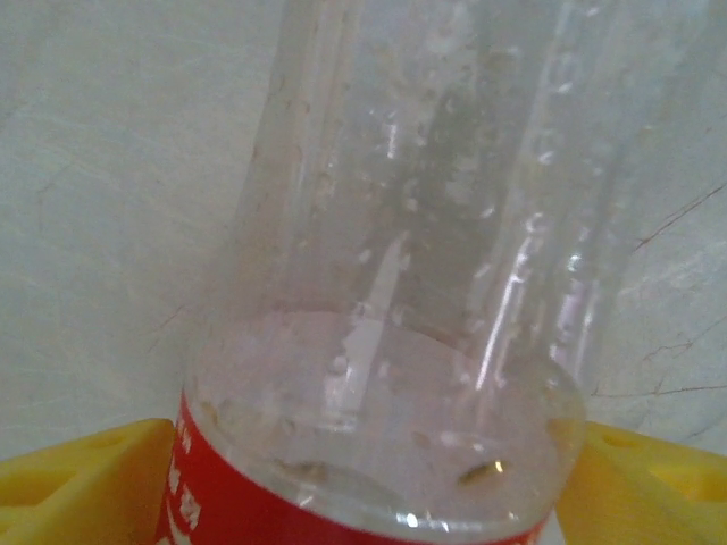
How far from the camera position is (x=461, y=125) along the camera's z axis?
93 millimetres

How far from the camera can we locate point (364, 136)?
95 millimetres

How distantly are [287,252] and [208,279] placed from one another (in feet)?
0.069

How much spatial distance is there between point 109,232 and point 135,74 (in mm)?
37

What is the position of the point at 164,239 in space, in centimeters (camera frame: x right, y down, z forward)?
(-4.6, -0.8, 10.5)

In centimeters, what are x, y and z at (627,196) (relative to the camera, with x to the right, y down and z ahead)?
(5.8, -1.7, 9.5)

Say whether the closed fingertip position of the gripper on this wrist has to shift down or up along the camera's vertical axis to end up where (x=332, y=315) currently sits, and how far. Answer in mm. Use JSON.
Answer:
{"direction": "up", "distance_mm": 25}

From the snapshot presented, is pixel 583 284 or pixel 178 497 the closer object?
pixel 178 497

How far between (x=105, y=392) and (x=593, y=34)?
14.3 cm

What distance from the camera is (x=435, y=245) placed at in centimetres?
10.1

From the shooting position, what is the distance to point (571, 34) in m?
0.087

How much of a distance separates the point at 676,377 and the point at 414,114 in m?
0.089

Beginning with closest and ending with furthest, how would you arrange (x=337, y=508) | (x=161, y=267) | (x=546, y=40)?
1. (x=337, y=508)
2. (x=546, y=40)
3. (x=161, y=267)

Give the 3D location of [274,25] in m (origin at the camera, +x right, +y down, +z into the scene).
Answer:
(-0.017, -0.051, 0.090)

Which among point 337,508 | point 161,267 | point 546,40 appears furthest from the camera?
point 161,267

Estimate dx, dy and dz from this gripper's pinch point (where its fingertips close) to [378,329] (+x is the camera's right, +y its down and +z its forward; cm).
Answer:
(0.4, -2.2, 1.2)

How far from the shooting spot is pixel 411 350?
0.103 m

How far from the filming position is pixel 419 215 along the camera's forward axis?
0.327 ft

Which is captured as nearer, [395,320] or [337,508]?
[337,508]

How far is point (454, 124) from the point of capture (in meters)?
0.093

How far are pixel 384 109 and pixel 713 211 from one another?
7.4 centimetres

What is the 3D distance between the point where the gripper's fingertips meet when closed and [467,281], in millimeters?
43

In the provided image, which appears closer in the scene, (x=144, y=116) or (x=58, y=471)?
(x=58, y=471)

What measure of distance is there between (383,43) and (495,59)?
0.075 feet

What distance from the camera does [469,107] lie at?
0.302 feet

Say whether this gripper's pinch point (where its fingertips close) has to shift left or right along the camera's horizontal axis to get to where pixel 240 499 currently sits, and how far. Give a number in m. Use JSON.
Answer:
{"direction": "left", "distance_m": 0.017}

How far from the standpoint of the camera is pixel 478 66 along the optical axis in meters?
0.090
